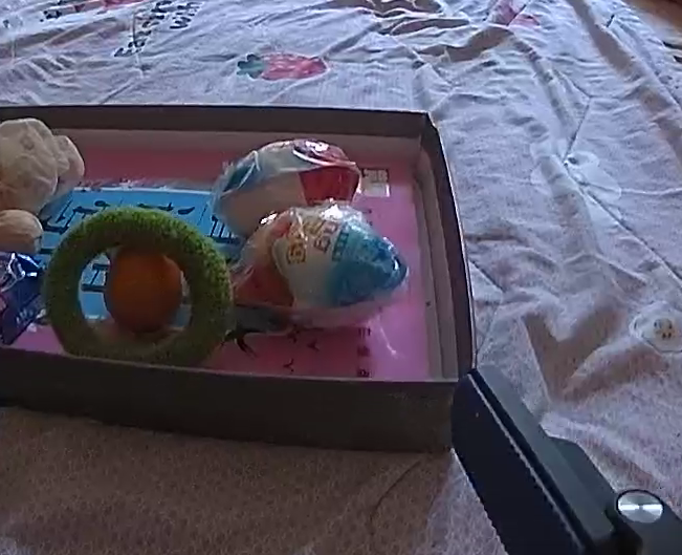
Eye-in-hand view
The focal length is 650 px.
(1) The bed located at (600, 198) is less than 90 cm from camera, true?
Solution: Yes.
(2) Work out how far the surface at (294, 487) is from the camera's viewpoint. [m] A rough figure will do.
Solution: 0.22 m.
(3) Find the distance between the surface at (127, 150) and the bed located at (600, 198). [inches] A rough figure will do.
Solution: 12 in.
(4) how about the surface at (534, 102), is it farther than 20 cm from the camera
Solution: Yes.
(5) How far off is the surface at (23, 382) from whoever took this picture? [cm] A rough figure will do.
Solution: 23 cm.
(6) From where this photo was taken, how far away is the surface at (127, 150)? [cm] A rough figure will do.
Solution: 40 cm.
